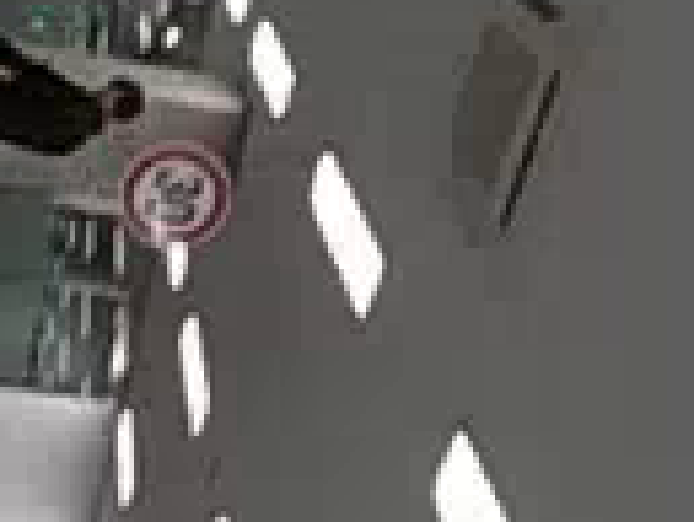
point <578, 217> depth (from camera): 3.47 m.
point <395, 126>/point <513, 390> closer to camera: Point <513, 390>.
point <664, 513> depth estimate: 2.98 m.
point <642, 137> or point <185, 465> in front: Point <642, 137>.
